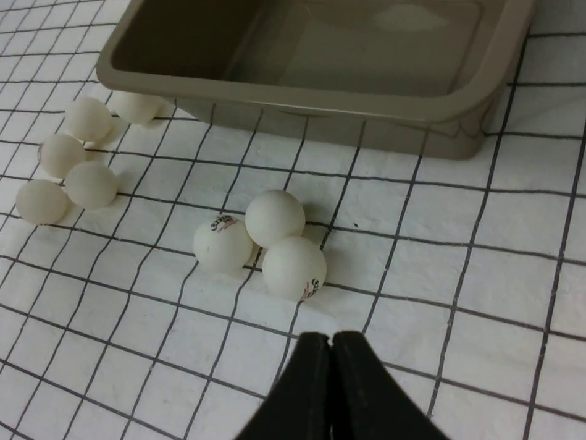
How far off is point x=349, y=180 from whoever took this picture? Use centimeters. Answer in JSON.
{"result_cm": 39.0}
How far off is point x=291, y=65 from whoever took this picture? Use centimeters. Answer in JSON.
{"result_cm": 47.0}
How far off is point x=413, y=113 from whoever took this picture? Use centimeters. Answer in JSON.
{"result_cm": 27.9}
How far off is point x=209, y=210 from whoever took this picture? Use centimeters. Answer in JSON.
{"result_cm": 43.3}
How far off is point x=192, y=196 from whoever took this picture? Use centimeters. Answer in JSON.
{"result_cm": 44.8}
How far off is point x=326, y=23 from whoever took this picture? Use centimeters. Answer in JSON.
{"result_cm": 47.6}
